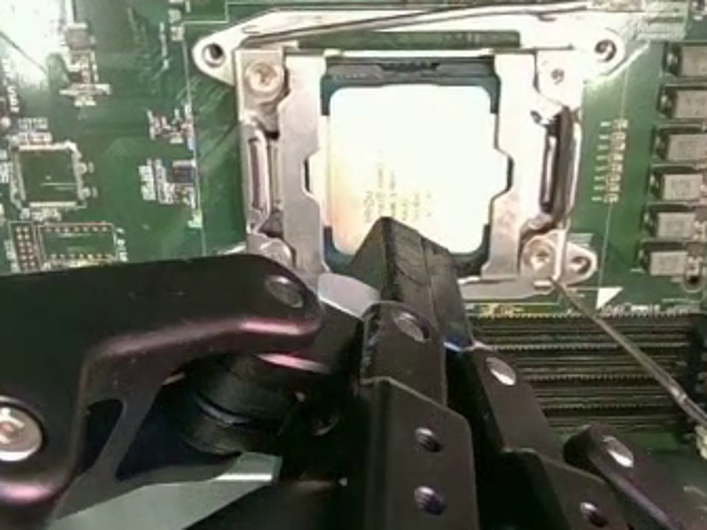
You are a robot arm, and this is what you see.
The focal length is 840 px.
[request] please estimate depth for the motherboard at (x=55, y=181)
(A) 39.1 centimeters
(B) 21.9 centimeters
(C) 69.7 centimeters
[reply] B
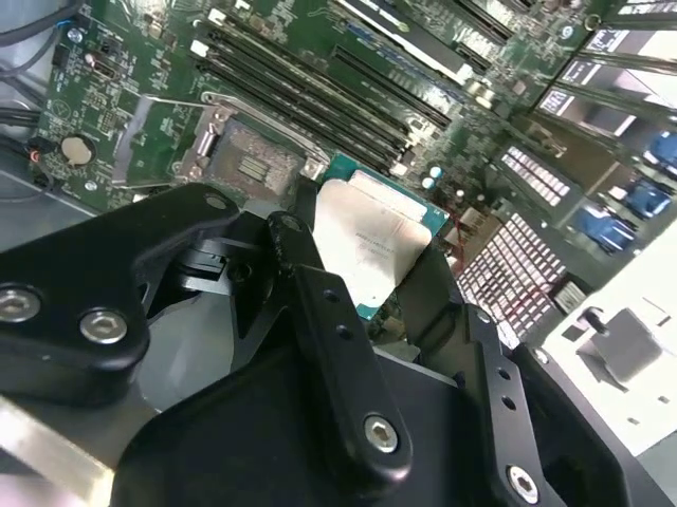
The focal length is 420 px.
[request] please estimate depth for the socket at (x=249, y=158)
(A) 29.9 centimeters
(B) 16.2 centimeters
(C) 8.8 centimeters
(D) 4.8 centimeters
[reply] A
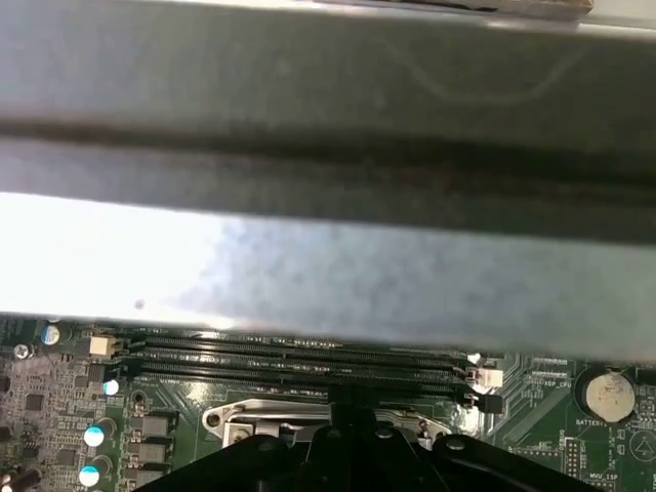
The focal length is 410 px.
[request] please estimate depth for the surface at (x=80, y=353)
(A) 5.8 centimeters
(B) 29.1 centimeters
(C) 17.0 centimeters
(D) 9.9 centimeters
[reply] C
